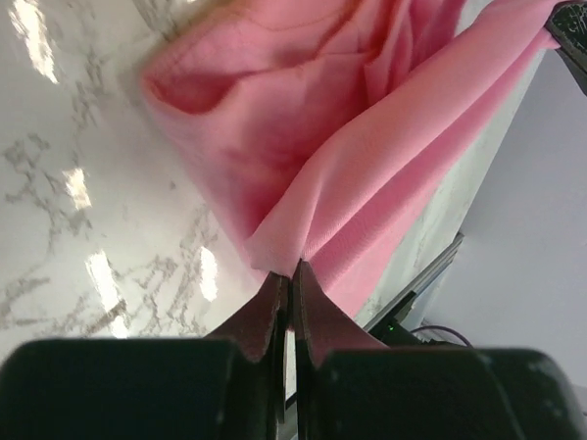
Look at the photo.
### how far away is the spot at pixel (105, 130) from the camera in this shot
Relative to the camera, the spot at pixel (105, 130) sits at a depth of 13.1 centimeters.

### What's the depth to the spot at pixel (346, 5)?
The depth of the spot at pixel (346, 5) is 17.4 centimeters.

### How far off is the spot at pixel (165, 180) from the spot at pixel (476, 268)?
A string stretched from the spot at pixel (476, 268) to the spot at pixel (165, 180) would measure 79.7 centimeters.

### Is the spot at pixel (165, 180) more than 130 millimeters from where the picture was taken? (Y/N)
Y

